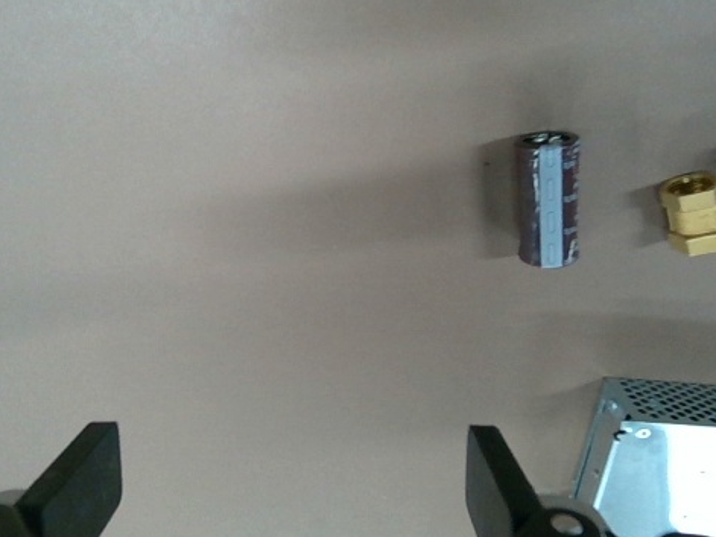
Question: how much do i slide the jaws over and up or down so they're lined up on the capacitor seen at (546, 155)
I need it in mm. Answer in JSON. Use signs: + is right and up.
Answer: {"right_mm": 108, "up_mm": 89}

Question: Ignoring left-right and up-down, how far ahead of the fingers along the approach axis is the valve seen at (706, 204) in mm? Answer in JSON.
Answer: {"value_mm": 119}

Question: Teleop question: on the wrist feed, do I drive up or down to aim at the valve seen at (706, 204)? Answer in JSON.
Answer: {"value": "up"}

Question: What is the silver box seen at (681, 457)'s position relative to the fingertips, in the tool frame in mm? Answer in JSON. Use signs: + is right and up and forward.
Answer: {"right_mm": 199, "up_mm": -70, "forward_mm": 145}

